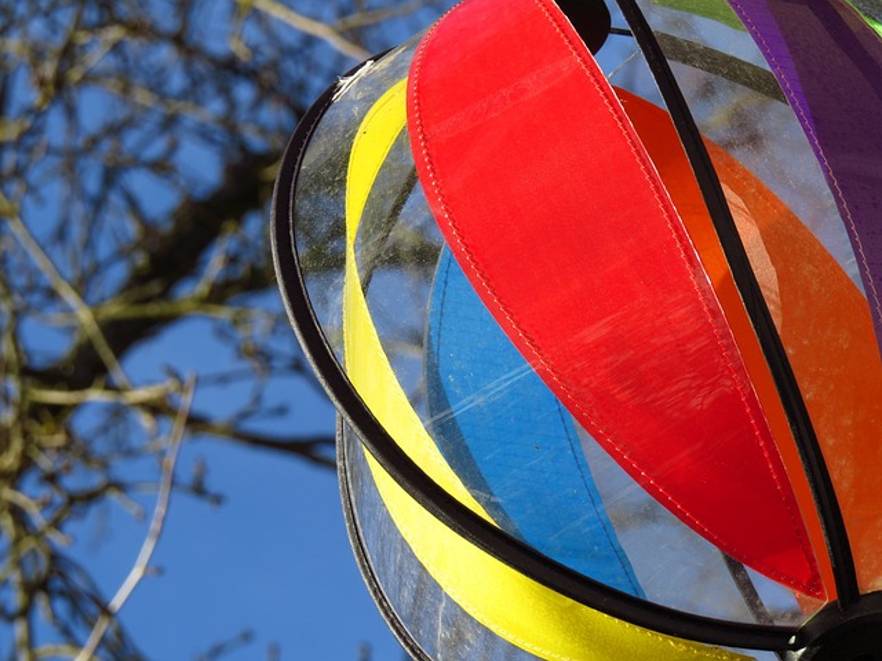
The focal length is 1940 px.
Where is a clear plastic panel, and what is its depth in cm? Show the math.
Pixel: (488, 379)
Opposite edges: (312, 142), (747, 621)
Span in pixels = √((747 − 312)² + (621 − 142)²) = 647 px
True span ≈ 23.8 cm
Distance from the camera = focal length × true span / span in pixels = 1940 × 23.8 / 647 = 71.4 cm
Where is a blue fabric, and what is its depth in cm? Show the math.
Pixel: (514, 437)
Opposite edges: (440, 260), (633, 594)
Span in pixels = √((633 − 440)² + (594 − 260)²) = 386 px
True span ≈ 14.0 cm
Distance from the camera = focal length × true span / span in pixels = 1940 × 14.0 / 386 = 70.4 cm
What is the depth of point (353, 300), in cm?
75.2
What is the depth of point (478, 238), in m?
0.710
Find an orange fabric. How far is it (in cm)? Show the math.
Pixel: (724, 284)
Opposite edges: (620, 90), (831, 594)
Span in pixels = √((831 − 620)² + (594 − 90)²) = 546 px
True span ≈ 21.1 cm
Distance from the camera = focal length × true span / span in pixels = 1940 × 21.1 / 546 = 75.0 cm
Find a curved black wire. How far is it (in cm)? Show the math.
Pixel: (429, 486)
Opposite edges: (272, 210), (743, 647)
Span in pixels = √((743 − 272)² + (647 − 210)²) = 643 px
True span ≈ 22.6 cm
Distance from the camera = focal length × true span / span in pixels = 1940 × 22.6 / 643 = 68.2 cm
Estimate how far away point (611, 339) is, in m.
0.684
